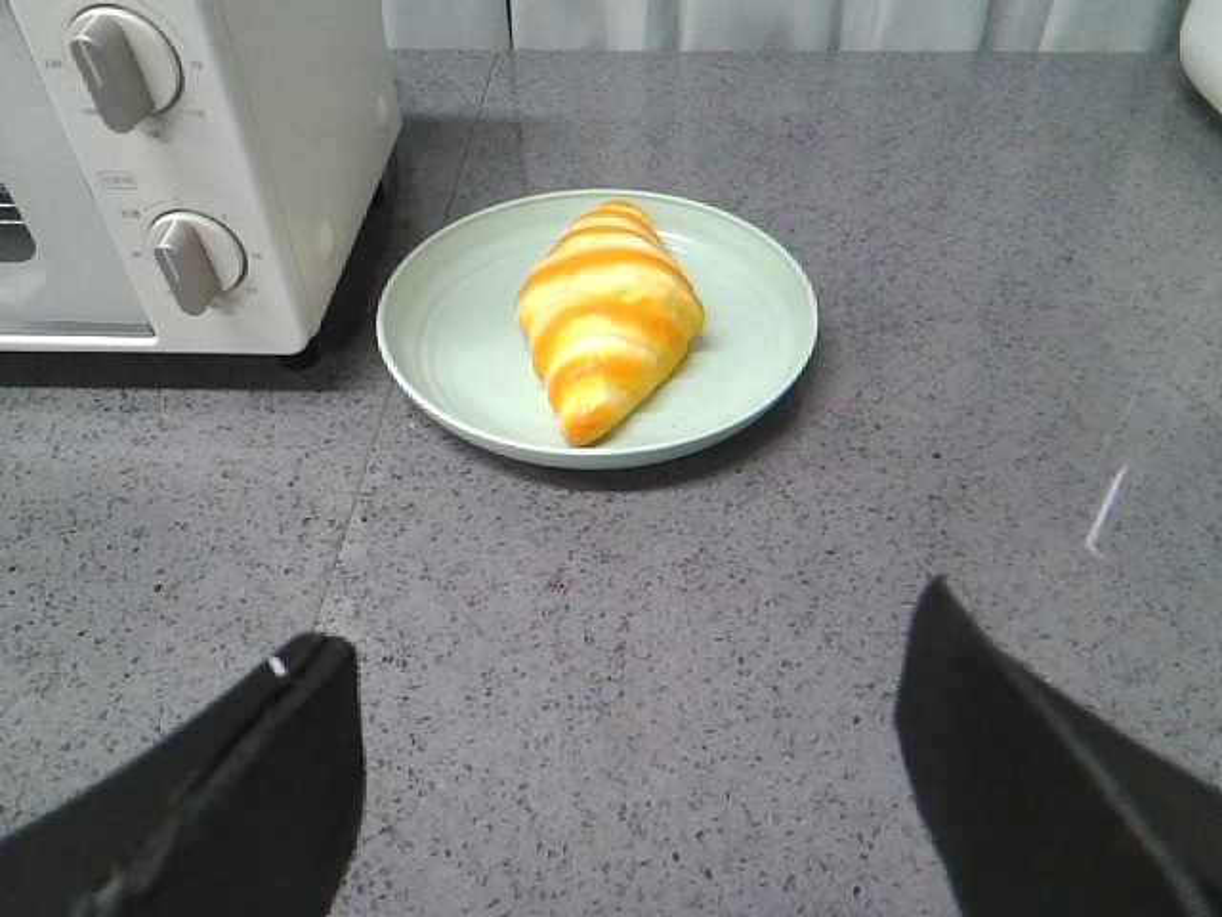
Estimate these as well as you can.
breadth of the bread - 7.5 centimetres
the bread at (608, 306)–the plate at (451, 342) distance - 8.7 centimetres
